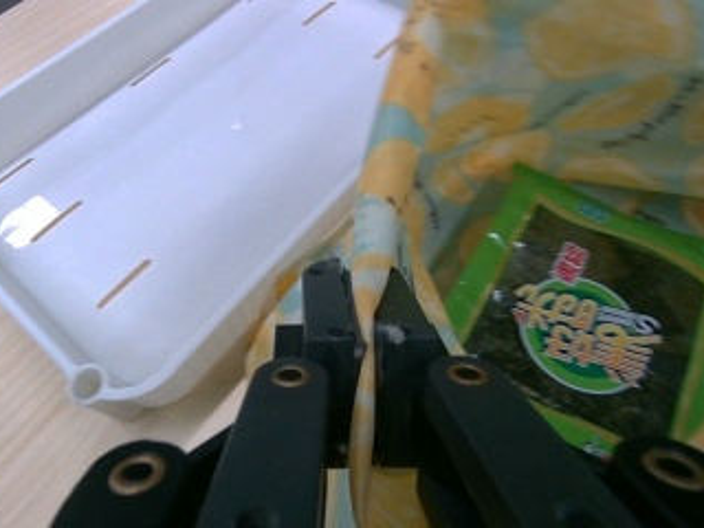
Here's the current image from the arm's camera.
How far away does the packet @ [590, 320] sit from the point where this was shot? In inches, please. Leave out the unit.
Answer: 8.2
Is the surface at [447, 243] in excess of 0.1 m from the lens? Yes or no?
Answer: yes
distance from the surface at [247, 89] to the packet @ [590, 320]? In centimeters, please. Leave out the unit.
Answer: 23.9
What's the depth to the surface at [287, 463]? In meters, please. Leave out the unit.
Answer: 0.055
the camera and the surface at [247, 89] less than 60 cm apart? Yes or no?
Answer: yes
